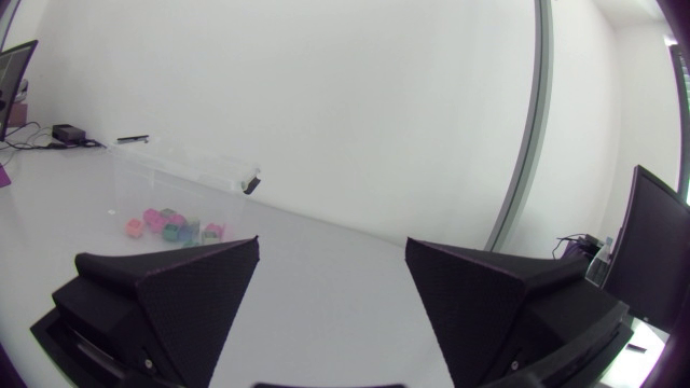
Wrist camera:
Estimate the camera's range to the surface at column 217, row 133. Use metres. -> 0.731
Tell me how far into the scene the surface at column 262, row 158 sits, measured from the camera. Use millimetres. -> 753
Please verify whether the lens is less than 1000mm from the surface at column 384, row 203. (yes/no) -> yes
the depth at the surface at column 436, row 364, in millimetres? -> 282
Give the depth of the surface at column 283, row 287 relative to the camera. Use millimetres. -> 404
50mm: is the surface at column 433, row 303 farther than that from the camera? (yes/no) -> yes
